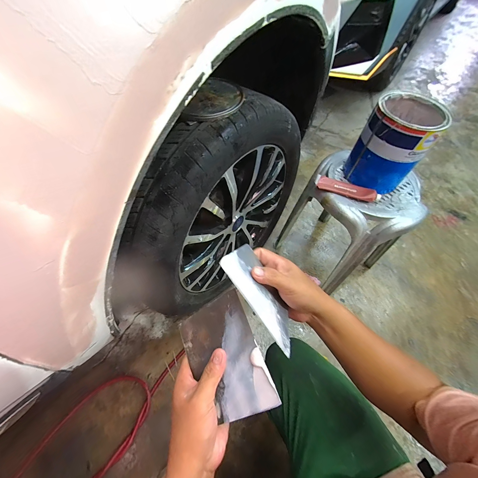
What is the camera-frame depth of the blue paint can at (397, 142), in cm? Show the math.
Edges: (429, 97), (378, 194)
Actual size across the view ≈ 29.2 cm
Size in the image = √((429 − 378)² + (194 − 97)²) = 110 px
Focal length ≈ 230 px
Depth = focal length × actual size ÷ size in the image = 230 × 29.2 ÷ 110 = 61.1 cm
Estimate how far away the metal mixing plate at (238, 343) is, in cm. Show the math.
Edges: (205, 305), (250, 416)
Actual size across the view ≈ 15.4 cm
Size in the image = √((250 − 205)² + (416 − 305)²) = 120 px
Depth = focal length × actual size ÷ size in the image = 230 × 15.4 ÷ 120 = 29.5 cm
